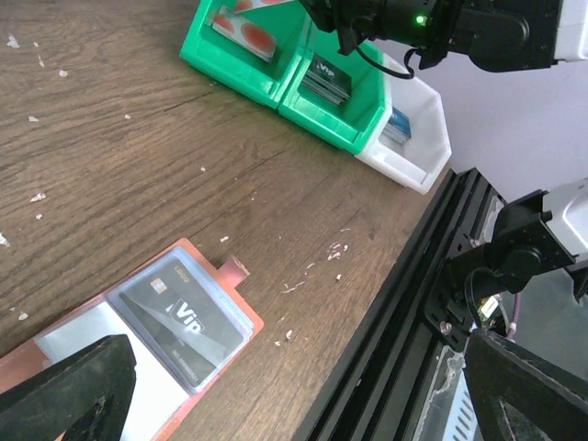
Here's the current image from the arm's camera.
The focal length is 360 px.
Please report the distance between the lens and the surface at 473,160. (in inches)
27.5 in.
Please report the distance between the lens and the surface at 561,285. (in inches)
25.8 in.
Please report the distance between the lens and the surface at 324,79. (in inches)
20.3 in.
Please report the distance between the lens and the surface at 511,229. (in inches)
15.2 in.
Please report the distance between the lens and the surface at 94,210. (in inches)
11.2 in.
Please report the distance between the lens and the surface at 301,197. (in inches)
16.3 in.
